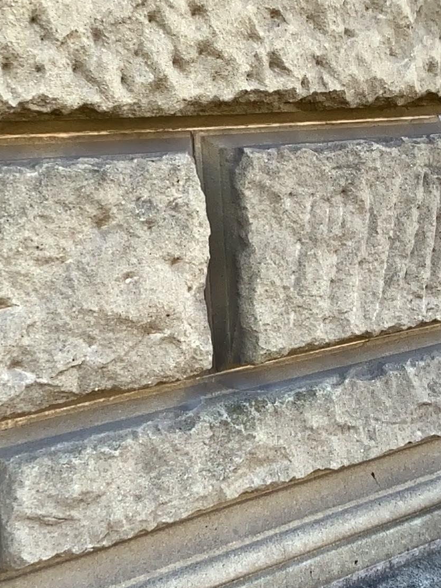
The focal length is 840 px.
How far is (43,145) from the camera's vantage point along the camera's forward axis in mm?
1449

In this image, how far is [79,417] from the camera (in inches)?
61.2

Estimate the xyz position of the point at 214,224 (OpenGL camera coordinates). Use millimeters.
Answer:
(-12, 134, -1605)

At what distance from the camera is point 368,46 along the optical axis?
69.1 inches

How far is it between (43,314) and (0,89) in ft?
1.24

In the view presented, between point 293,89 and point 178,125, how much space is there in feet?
0.79

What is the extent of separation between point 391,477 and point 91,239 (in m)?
0.98

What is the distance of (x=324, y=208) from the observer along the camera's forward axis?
5.67ft

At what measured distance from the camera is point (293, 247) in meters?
1.69

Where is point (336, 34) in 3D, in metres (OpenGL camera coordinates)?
(0.23, 0.52, -1.71)

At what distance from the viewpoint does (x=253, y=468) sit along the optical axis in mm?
1703

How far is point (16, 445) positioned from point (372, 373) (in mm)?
806

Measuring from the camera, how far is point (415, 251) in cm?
189

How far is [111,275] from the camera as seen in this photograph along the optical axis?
1.47 meters

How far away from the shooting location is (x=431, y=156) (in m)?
1.89

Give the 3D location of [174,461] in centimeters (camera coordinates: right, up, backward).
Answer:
(-9, -32, -159)
